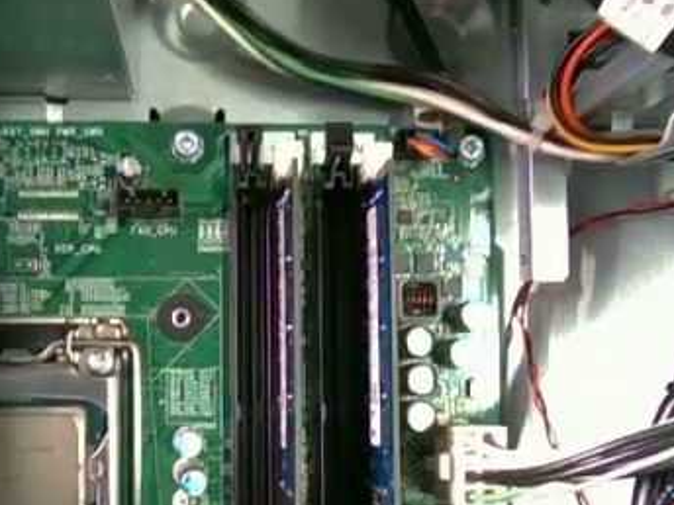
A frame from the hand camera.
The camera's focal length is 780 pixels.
Distance of the spot at pixel (445, 89) from the lens (m)?
0.203 m.
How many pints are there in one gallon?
Eight pints
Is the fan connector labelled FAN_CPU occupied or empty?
Empty, nothing plugged in
From the spot at pixel (251, 484), how far is the spot at pixel (461, 253) (m)?
0.079 m.
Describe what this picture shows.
It shows the inside of a computer case, with a green circuit board holding memory sticks and a processor, and bundles of coloured cables around it.
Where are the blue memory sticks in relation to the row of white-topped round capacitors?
The blue memory sticks are to the left of the capacitors.
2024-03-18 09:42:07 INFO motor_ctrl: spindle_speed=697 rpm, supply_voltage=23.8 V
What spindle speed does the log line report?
The log line reports a spindle speed of 697 rpm.
